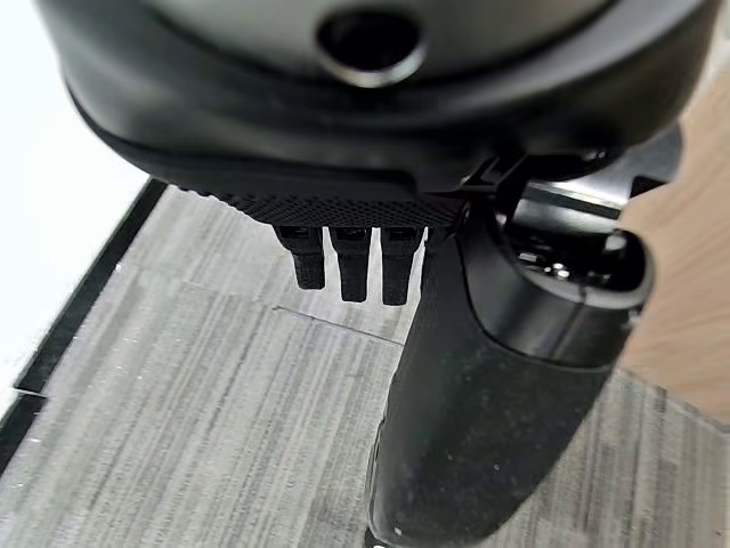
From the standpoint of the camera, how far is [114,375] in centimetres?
57.4

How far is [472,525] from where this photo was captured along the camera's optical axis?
0.074 meters

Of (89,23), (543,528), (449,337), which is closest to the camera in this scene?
(89,23)

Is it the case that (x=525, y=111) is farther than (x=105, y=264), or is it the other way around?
(x=105, y=264)

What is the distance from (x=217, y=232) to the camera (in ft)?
2.179

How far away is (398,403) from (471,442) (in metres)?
0.018

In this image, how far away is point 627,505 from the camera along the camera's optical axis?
0.492 m

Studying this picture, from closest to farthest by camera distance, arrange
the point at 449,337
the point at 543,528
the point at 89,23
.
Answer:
the point at 89,23, the point at 449,337, the point at 543,528

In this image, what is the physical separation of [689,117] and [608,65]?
285mm

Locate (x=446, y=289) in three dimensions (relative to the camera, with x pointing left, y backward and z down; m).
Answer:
(-0.012, -0.063, 0.000)

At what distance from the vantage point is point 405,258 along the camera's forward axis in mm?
145

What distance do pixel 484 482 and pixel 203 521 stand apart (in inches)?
23.46

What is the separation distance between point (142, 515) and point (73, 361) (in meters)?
0.282

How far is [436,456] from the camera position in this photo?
0.068 metres

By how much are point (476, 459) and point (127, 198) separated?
0.781 meters

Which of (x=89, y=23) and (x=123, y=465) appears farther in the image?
(x=123, y=465)

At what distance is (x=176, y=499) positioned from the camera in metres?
0.510

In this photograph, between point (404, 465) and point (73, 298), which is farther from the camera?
point (73, 298)

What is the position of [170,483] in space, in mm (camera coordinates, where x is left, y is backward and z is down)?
(317, -518, 294)

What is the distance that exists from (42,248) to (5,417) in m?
0.269

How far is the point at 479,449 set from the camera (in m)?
0.064

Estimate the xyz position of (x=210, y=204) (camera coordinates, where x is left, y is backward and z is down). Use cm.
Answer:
(33.9, -68.5, -16.5)

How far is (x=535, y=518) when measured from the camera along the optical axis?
1.608ft
